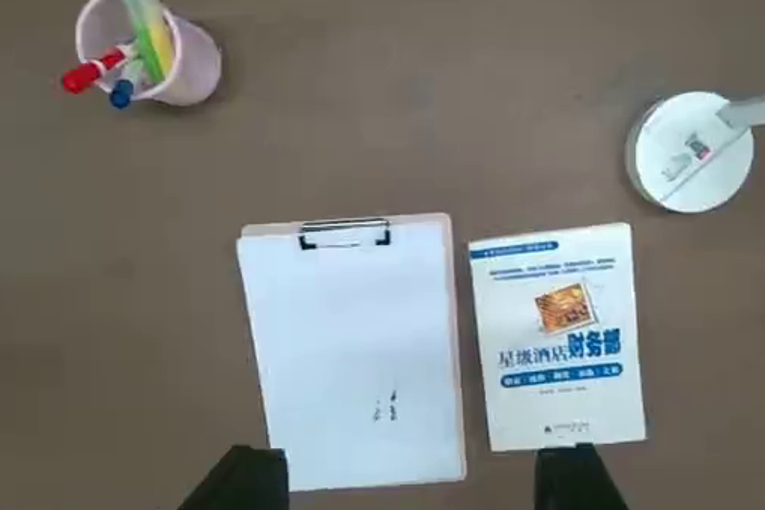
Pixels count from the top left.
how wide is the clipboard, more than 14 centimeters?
Yes.
